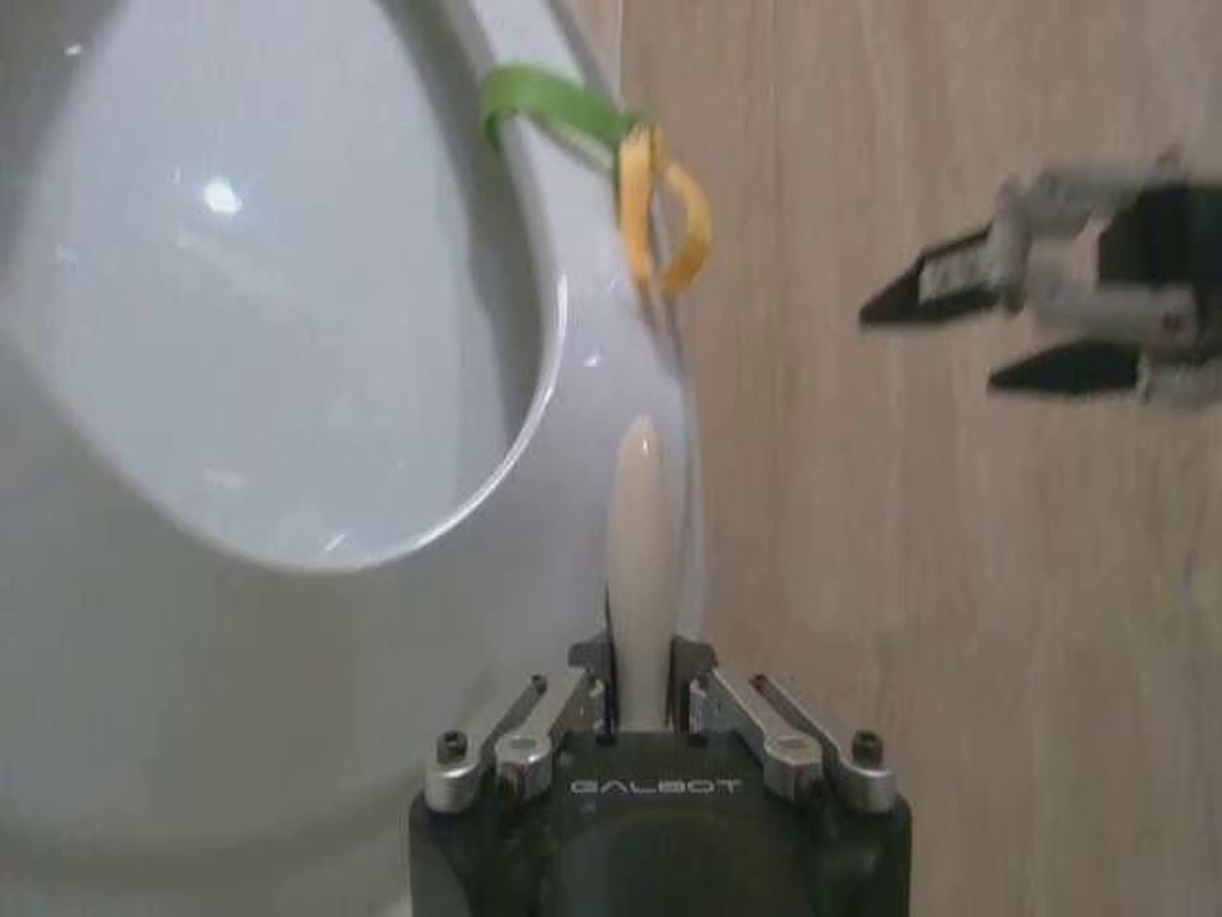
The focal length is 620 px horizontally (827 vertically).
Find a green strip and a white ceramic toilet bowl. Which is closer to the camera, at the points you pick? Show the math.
Green strip: at (516, 86), depth ≈ 31.7 cm
White ceramic toilet bowl: at (333, 358), depth ≈ 28.6 cm
Depths: 28.6 < 31.7
Closer: white ceramic toilet bowl
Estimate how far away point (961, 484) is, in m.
0.54
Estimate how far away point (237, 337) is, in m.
0.26
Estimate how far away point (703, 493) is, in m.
0.69
